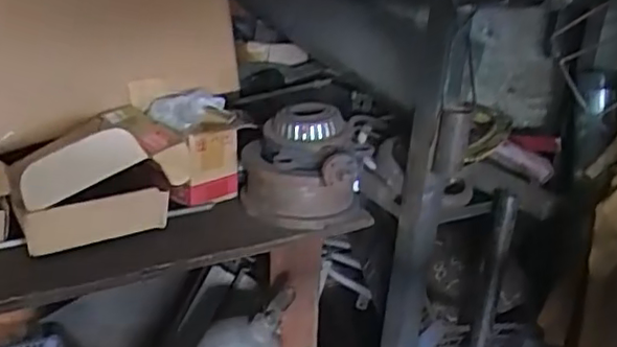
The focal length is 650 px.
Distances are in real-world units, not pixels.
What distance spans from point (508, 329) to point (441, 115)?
534 millimetres

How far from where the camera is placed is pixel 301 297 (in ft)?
4.291

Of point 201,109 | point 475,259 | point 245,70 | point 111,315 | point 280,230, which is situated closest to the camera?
point 280,230

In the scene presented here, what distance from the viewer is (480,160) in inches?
49.03

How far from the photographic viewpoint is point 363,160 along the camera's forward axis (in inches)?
46.65

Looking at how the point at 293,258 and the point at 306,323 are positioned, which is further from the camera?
the point at 306,323

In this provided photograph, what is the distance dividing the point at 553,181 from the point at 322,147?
46.1 centimetres

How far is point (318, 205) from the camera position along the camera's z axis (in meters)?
1.153

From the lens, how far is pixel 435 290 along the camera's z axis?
1.440 meters

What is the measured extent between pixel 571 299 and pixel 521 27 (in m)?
0.597

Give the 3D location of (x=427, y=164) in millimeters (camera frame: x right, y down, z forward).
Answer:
(202, -15, 1105)

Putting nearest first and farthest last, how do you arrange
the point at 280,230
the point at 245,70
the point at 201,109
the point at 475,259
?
the point at 280,230
the point at 201,109
the point at 475,259
the point at 245,70

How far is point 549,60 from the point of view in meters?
1.371

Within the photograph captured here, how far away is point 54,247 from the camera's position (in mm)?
990

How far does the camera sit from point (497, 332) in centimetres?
133.3

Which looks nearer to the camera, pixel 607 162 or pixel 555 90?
pixel 607 162

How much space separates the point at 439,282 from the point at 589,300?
14.62 inches

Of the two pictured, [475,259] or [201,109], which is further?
[475,259]

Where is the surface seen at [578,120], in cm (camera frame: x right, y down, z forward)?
(49.4, -9.6, 118.4)

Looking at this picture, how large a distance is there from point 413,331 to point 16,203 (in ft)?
2.467

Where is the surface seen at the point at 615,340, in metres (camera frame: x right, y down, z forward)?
(0.525, 0.285, 1.109)

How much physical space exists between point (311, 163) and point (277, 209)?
0.101 m

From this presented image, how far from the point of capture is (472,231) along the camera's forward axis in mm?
1436
